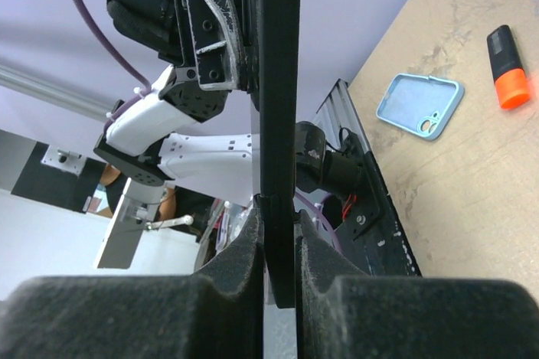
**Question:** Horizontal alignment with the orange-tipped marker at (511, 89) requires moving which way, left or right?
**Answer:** Right, I think.

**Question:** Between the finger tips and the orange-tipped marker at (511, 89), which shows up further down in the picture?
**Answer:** The finger tips are further down in the picture.

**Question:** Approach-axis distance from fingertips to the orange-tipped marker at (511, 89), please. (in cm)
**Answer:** Looks like 18.4cm.

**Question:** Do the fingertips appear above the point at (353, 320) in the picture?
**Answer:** Yes.

